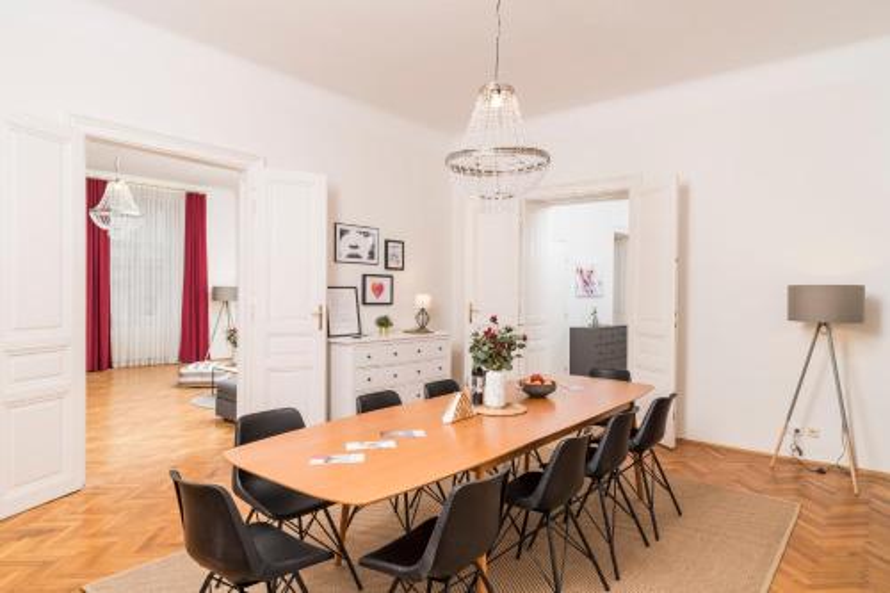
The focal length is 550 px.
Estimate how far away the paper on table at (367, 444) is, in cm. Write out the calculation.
Opposite edges: (344, 446), (396, 443)
True size ≈ 22.4 cm
Size in the image = sqrt((396 - 344)^2 + (446 - 443)^2) = 52 px
Depth = focal length * true size / size in the image = 550 * 22.4 / 52 = 236.9 cm
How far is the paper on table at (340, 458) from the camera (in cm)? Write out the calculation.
Opposite edges: (309, 459), (365, 458)
True size ≈ 22.0 cm
Size in the image = sqrt((365 - 309)^2 + (459 - 458)^2) = 56 px
Depth = focal length * true size / size in the image = 550 * 22.0 / 56 = 216.1 cm
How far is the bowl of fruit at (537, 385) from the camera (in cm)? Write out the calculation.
Opposite edges: (519, 385), (556, 385)
True size ≈ 22.7 cm
Size in the image = 556 - 519 = 37 px
Depth = focal length * true size / size in the image = 550 * 22.7 / 37 = 337.4 cm
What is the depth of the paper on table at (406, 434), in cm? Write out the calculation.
Opposite edges: (380, 434), (426, 433)
True size ≈ 21.1 cm
Size in the image = sqrt((426 - 380)^2 + (434 - 433)^2) = 46 px
Depth = focal length * true size / size in the image = 550 * 21.1 / 46 = 252.3 cm
